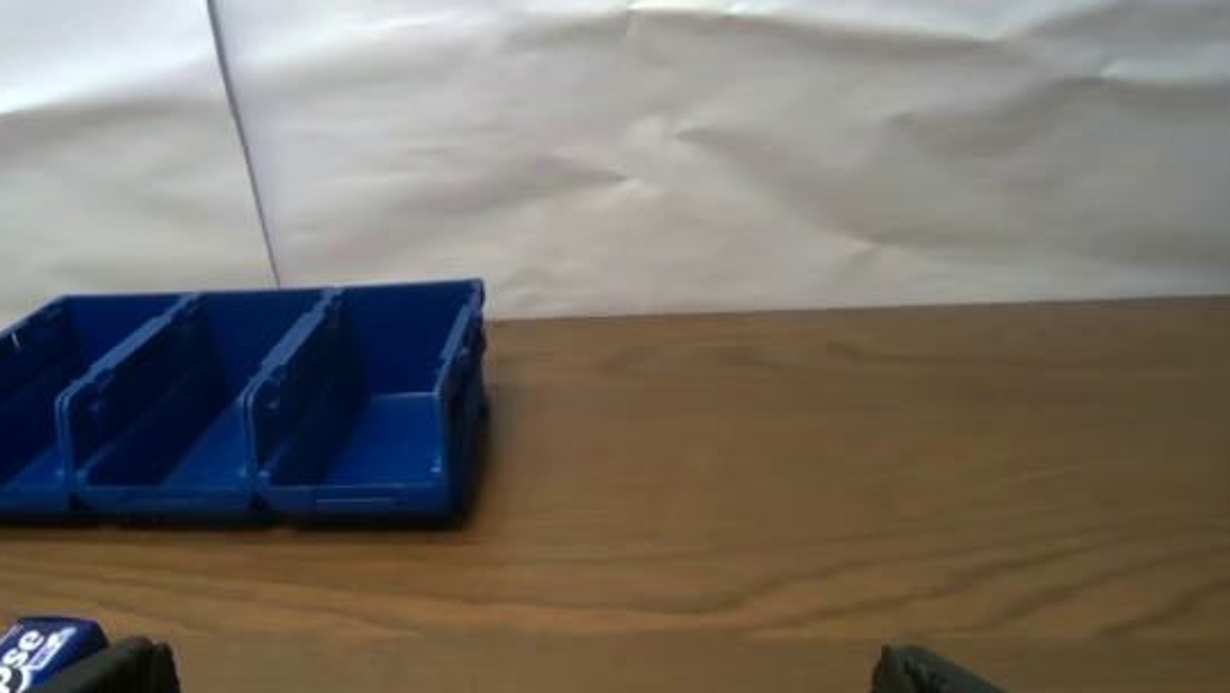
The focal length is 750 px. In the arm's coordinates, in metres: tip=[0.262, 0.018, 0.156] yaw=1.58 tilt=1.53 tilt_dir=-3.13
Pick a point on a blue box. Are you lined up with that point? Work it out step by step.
Blue box: pixel (83, 384)
Where the gripper would land if lowered vertically: below the picture
Gap right in the picture ≈ -0.239 m
Gap up in the picture ≈ 0.255 m
Picture right, in the arm's axes = (cos(yaw), sin(yaw)) = (cos(1.58), sin(1.58)) = (-0.009, 1.000)
Picture up, in the arm's axes = (-sin(yaw), cos(yaw)) = (-1.000, -0.009)
Move = gap right · picture right + gap up · picture up = -0.239 · (-0.009, 1.000) + 0.255 · (-1.000, -0.009) = (-0.253, -0.241) m
Goal = tip + move = (0.262, 0.018) + (-0.253, -0.241) = (0.009, -0.223) m
Distance to move = √((-0.253)² + (-0.241)²) = 0.349 m
Lined up (within 0.02 m)? 0.349 ≥ 0.02, so no
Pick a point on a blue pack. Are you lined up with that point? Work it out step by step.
Blue pack: pixel (46, 641)
Where the gripper would land if lowered vertically: below the picture
Gap right in the picture ≈ -0.212 m
Gap up in the picture ≈ 0.138 m
Picture right, in the arm's axes = (cos(yaw), sin(yaw)) = (cos(1.58), sin(1.58)) = (-0.009, 1.000)
Picture up, in the arm's axes = (-sin(yaw), cos(yaw)) = (-1.000, -0.009)
Move = gap right · picture right + gap up · picture up = -0.212 · (-0.009, 1.000) + 0.138 · (-1.000, -0.009) = (-0.136, -0.213) m
Goal = tip + move = (0.262, 0.018) + (-0.136, -0.213) = (0.126, -0.195) m
Distance to move = √((-0.136)² + (-0.213)²) = 0.253 m
Lined up (within 0.02 m)? 0.253 ≥ 0.02, so no
